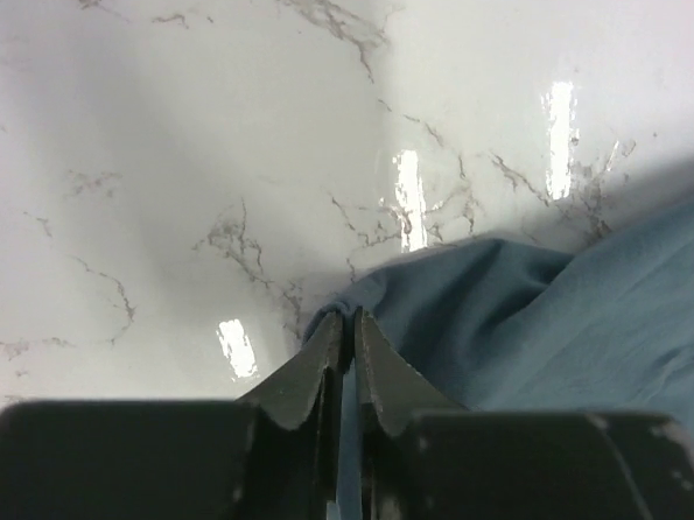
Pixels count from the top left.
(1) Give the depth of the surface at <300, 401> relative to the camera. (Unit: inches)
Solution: 3.0
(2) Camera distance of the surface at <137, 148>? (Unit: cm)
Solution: 12.9
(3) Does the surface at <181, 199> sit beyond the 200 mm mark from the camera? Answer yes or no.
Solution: no
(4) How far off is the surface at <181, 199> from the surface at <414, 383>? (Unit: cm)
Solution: 9.0
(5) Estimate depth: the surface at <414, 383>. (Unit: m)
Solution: 0.087
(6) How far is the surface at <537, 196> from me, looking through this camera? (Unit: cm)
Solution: 16.9
